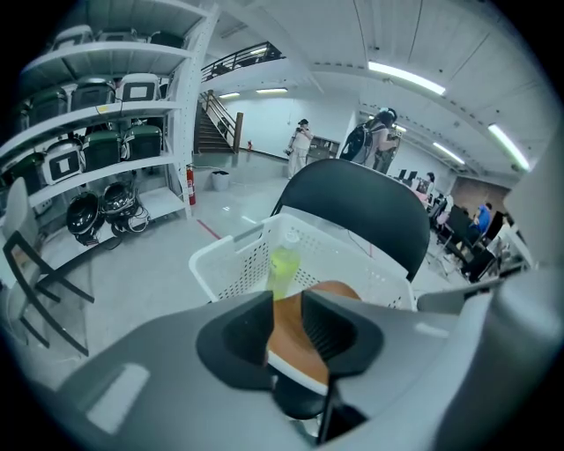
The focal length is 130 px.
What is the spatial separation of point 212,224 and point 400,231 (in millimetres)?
1379

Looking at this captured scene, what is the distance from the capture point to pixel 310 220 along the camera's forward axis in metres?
1.692

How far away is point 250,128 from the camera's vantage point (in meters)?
4.303

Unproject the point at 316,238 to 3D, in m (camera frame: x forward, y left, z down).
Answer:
(0.314, -0.072, 0.032)

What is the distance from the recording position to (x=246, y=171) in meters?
2.345

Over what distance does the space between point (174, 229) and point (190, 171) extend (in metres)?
0.638

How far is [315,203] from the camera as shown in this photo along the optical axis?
374 millimetres

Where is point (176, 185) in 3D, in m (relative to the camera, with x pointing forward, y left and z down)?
(1.112, 1.140, -0.412)

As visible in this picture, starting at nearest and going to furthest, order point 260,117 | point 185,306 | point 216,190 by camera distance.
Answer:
point 185,306 → point 216,190 → point 260,117

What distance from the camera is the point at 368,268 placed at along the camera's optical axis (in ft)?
0.857

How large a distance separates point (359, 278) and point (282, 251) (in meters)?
0.198

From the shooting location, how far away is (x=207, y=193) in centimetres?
168.4

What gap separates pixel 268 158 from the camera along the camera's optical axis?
161.16 inches

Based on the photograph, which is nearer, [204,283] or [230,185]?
[204,283]

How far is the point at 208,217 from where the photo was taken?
1278 mm

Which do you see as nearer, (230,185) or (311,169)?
(311,169)

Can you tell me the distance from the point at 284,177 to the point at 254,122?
119.89 inches
